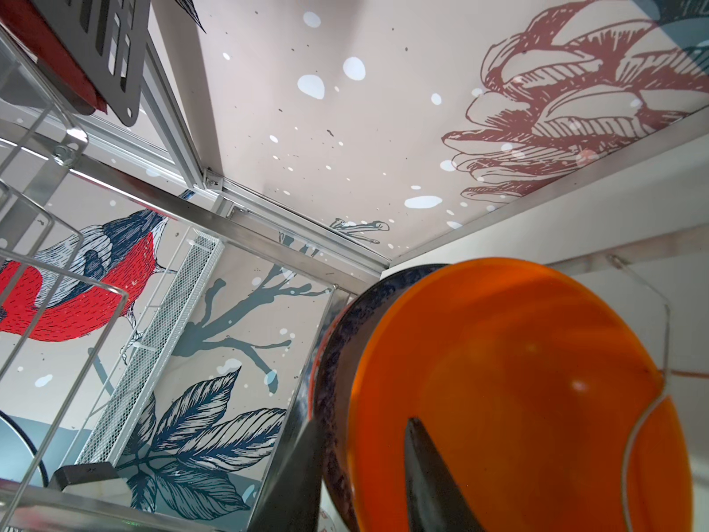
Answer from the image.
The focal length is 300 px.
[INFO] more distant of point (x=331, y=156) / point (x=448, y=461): Point (x=331, y=156)
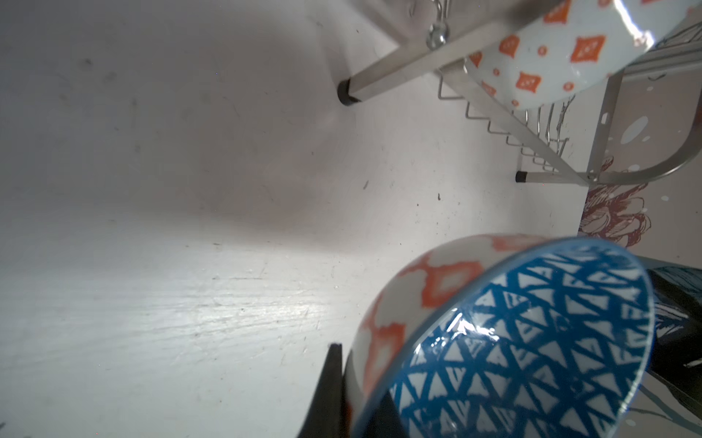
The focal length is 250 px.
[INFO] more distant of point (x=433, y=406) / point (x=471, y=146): Point (x=471, y=146)
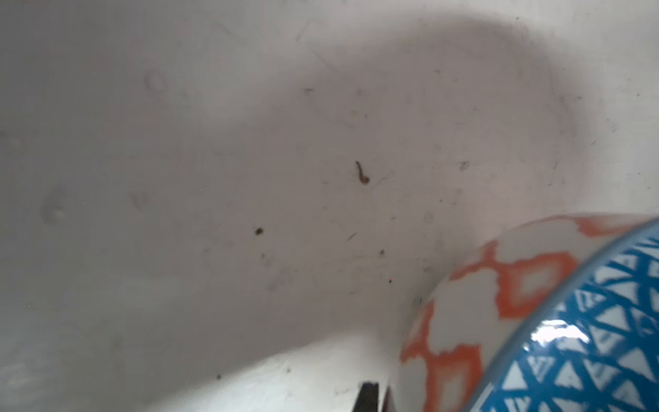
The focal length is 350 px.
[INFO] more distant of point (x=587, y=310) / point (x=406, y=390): Point (x=587, y=310)
